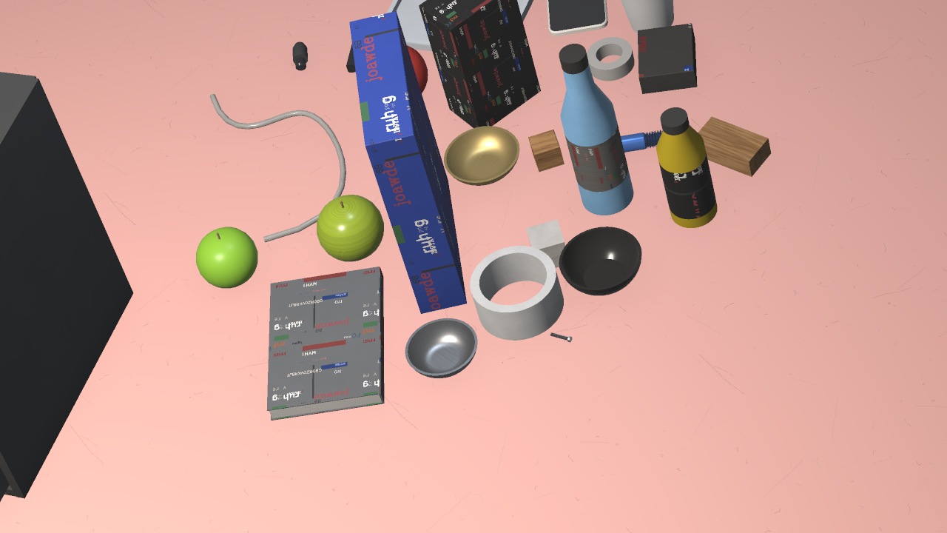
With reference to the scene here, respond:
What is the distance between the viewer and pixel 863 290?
10.380ft

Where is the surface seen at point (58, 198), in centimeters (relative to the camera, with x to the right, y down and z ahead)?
(-45.5, -7.4, 319.4)

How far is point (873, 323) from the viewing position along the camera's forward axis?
313.1 centimetres

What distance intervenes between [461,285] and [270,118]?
0.42 metres

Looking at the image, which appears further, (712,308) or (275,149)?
(275,149)

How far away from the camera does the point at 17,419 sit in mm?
3173

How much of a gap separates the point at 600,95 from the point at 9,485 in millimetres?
780

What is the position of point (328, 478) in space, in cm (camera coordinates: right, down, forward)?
(-15.7, 22.9, 314.2)

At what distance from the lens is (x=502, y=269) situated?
3.25 meters

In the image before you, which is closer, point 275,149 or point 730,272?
point 730,272

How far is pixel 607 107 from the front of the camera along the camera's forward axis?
3.21m

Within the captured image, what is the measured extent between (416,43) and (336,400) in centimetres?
55.8

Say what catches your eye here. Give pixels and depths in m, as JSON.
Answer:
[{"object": "block", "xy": [735, 146], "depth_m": 3.308}, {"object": "cube", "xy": [546, 150], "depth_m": 3.357}]

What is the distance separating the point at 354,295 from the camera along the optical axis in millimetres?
3286

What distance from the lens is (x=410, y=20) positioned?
11.780 ft

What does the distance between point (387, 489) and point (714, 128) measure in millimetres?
583

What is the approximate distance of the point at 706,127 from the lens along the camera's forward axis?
3337 millimetres

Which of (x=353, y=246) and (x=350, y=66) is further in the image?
(x=350, y=66)
